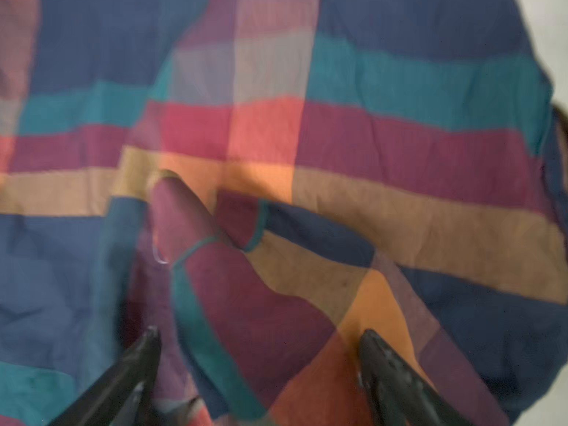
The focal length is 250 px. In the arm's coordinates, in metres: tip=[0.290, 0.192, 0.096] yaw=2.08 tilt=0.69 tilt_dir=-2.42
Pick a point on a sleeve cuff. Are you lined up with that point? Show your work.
Sleeve cuff: at (186, 225)
Where the gripper would land, going straight down: (257, 348)
Gap right in the image: about -0.028 m
Gap up in the image: about 0.043 m
Image right, in the arm's axes = (cos(yaw), sin(yaw)) = (cos(2.08), sin(2.08)) = (-0.487, 0.873)
Image up, in the arm's axes = (-sin(yaw), cos(yaw)) = (-0.873, -0.487)
Move = gap right * image right + gap up * image up = -0.028 * (-0.487, 0.873) + 0.043 * (-0.873, -0.487) = (-0.024, -0.045) m
Goal = tip + move = (0.290, 0.192) + (-0.024, -0.045) = (0.266, 0.147) m
Length of the move = sqrt((-0.024)^2 + (-0.045)^2) = 0.051 m
Lined up (within 0.02 m)? 0.051 >= 0.02, so no
